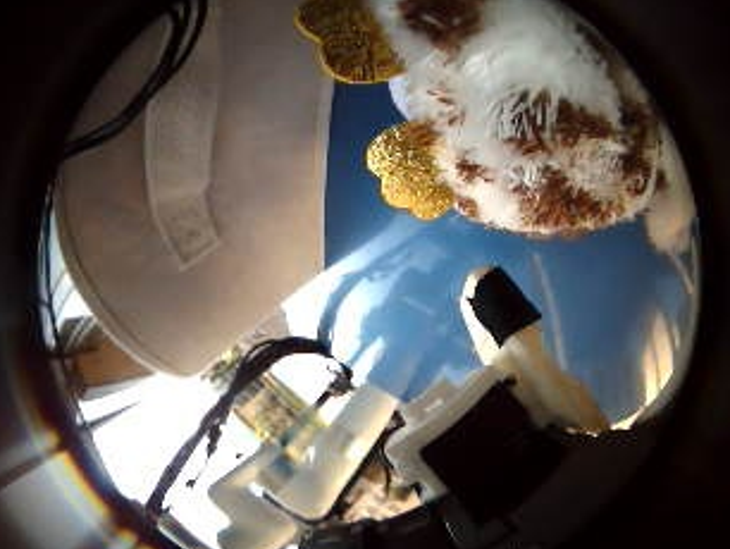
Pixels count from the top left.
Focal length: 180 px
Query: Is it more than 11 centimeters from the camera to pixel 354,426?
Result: Yes
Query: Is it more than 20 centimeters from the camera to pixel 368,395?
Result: Yes
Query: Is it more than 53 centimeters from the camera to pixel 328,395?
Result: Yes
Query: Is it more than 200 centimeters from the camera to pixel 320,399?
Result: No
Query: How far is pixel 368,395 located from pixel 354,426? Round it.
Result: Just about 7 centimeters.
